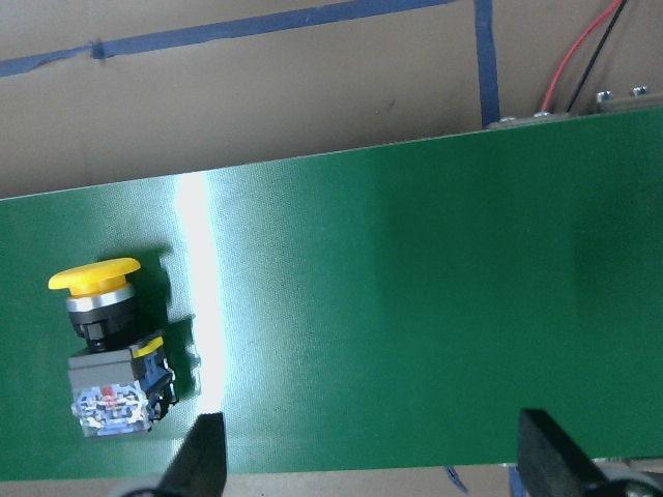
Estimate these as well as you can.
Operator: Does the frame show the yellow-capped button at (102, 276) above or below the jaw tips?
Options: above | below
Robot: above
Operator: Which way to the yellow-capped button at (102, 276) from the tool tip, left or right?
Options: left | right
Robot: left
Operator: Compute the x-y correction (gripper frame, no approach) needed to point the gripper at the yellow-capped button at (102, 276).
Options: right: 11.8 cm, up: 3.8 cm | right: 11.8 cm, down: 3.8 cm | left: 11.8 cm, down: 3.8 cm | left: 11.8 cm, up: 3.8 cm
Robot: left: 11.8 cm, up: 3.8 cm
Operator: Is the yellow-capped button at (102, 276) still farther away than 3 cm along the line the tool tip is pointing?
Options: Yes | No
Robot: Yes
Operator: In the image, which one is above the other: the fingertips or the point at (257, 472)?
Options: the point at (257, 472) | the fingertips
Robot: the fingertips
